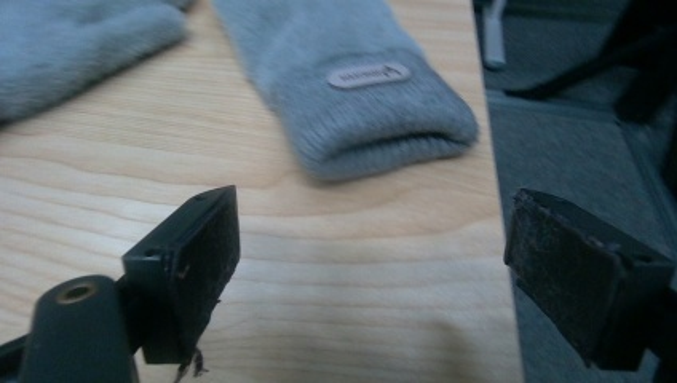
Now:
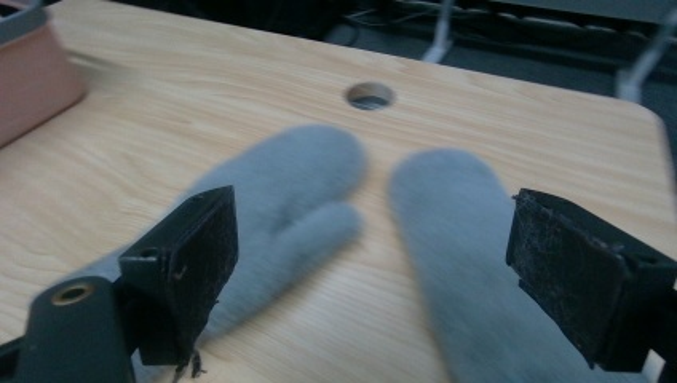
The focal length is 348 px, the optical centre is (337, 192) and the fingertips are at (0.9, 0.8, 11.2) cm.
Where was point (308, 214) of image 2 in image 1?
[123, 13]
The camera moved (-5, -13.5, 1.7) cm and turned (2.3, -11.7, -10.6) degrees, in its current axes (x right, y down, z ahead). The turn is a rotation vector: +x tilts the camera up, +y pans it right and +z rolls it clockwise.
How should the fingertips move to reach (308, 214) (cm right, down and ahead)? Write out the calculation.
Same point in image 1: (123, 13)
Lens distortion: small
Corrected for the turn = (123, 13) rotated by (-2.3, 11.7, 10.6) degrees = (244, 18)
Disparity in y = 18 - 214 = -196 px
Pixels from centre = 18 - 192 = -174 px
Depth = (focal length * move down - pixels from centre * move ahead) / disparity = (348 * (-13.5) - (-174) * 1.7) / (-196) = (-4698 - (-295.8)) / (-196) = -4402.2 / (-196) = 22.5 cm
Right of the camera = (x - centre x) * depth / focal length = (308 - 337) * 22.5 / 348 = -1.9 cm
Down from the camera = (y - centre y) * depth / focal length = (214 - 192) * 22.5 / 348 = 1.4 cm
Offset = (right, down, depth) - fingertips = (-1.9, 1.4, 22.5) - (0.9, 0.8, 11.2) = (-2.8, 0.6, 11.3) cm
Is that point where the fingertips would close? no
